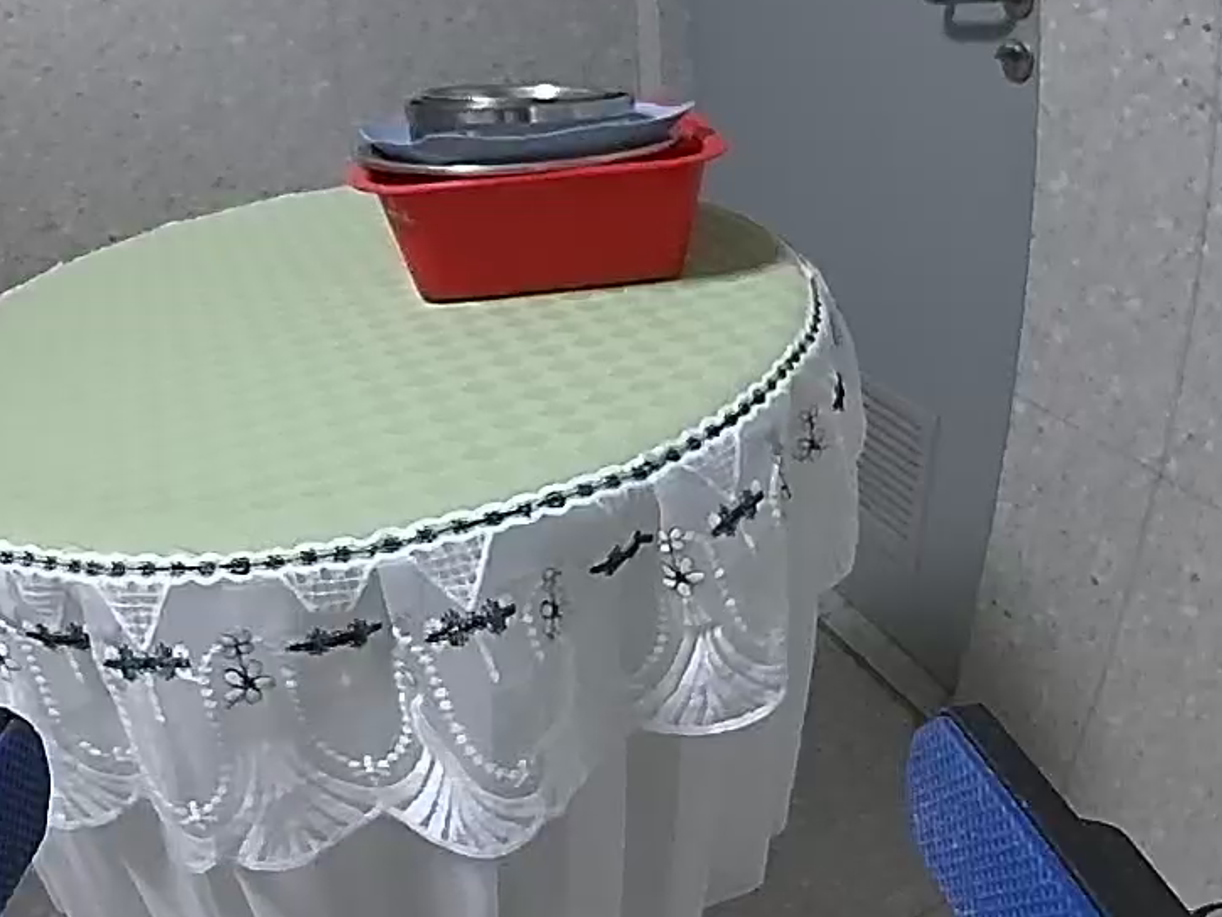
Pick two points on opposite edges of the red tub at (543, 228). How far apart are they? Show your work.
Actual size ≈ 17.8 cm
Edge pixels: (395, 236), (698, 193)
Size in pixels = sqrt((698 - 395)^2 + (236 - 193)^2) = 306 px
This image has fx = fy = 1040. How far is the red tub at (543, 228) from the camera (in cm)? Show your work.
Distance = focal length * actual size / size in pixels = 1040 * 17.8 / 306 = 60.5 cm
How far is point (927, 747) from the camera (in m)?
0.106
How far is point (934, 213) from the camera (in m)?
1.295
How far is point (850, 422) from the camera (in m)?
0.569
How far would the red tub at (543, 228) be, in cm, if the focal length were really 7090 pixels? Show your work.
Distance = focal length * actual size / size in pixels = 7090 * 17.8 / 306 = 412.4 cm
